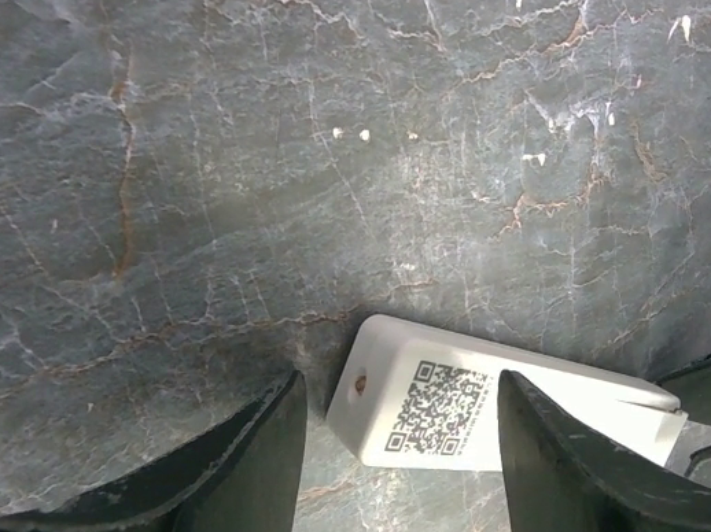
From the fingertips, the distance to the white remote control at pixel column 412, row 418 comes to 0.4 in.
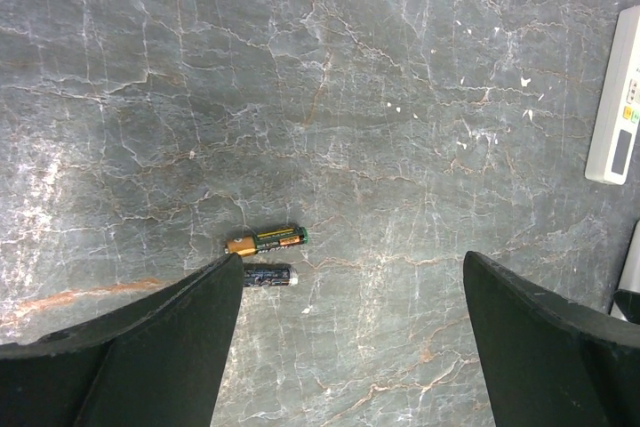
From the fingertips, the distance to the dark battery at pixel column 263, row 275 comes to 2.7 in.
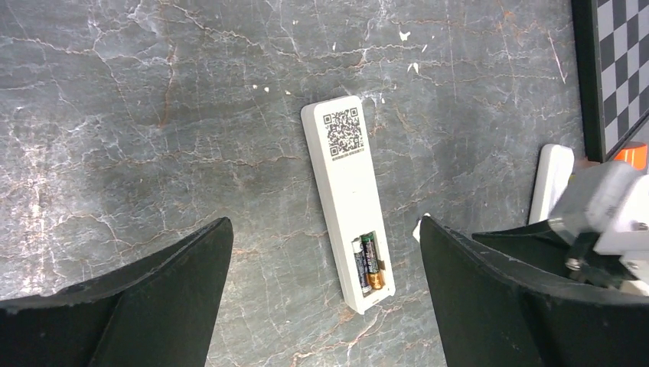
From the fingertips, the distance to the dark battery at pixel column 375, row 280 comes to 4.3 in.
